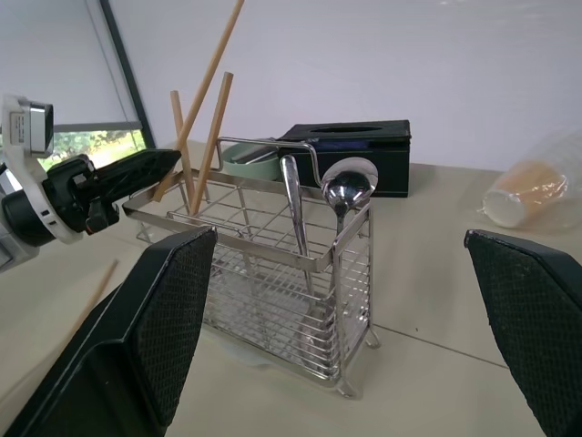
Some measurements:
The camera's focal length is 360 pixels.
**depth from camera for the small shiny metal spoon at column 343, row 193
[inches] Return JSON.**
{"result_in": 10.3}

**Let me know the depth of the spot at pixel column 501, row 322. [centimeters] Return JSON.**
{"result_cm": 8.5}

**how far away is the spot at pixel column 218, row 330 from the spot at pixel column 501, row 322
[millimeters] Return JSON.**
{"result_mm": 312}

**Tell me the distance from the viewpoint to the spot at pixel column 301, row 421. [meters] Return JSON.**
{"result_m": 0.276}

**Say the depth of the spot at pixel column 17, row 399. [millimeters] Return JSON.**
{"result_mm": 326}

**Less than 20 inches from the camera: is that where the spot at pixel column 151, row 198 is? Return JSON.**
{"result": true}

